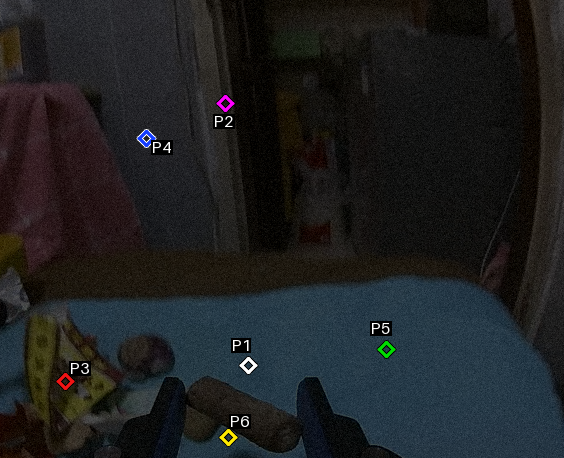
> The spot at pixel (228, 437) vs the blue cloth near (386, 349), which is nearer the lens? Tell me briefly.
The spot at pixel (228, 437).
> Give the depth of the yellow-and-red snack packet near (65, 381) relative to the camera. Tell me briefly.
Estimated at 0.143 m.
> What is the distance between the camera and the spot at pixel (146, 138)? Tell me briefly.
Around 0.665 m.
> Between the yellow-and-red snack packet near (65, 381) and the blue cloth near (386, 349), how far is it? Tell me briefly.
Around 0.167 m.
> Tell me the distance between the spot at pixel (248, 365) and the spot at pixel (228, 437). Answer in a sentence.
It comes to 0.049 m.
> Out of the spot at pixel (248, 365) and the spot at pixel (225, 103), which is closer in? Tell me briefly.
Looks like the spot at pixel (248, 365).
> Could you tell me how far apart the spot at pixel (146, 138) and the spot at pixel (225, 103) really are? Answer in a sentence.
They're about 0.169 m apart.
